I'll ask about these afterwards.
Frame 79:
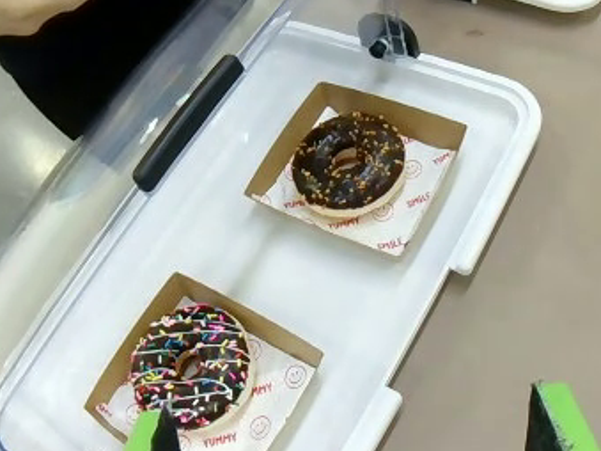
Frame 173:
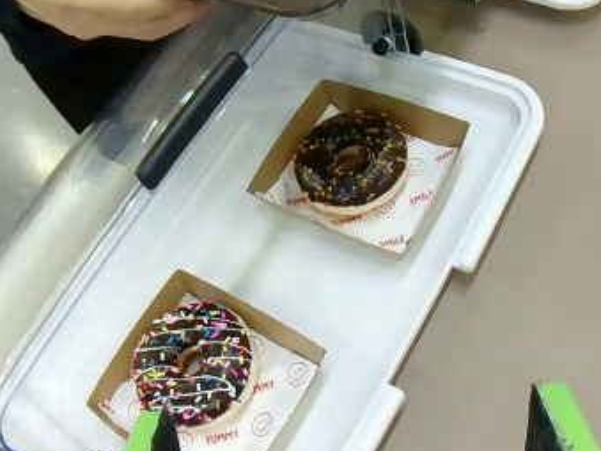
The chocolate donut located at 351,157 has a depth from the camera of 0.512 m.
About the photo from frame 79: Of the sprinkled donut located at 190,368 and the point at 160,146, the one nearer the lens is the point at 160,146.
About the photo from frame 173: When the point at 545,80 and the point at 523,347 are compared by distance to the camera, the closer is the point at 523,347.
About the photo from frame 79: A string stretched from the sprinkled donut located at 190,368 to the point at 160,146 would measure 0.178 m.
